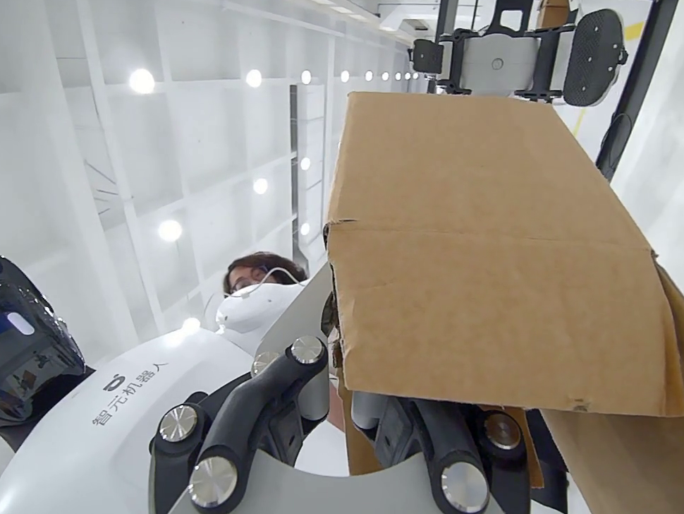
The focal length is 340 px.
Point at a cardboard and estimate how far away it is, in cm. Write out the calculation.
Location: (493, 270)
Edge pixels: (328, 243), (652, 260)
Apparent span = sqrt((652 - 328)**2 + (260 - 243)**2) = 324 px
True span ~ 7.4 cm
Distance = focal length * true span / apparent span = 340 * 7.4 / 324 = 7.8 cm
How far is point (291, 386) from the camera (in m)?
0.083
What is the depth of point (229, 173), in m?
4.625
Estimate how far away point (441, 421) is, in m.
0.070
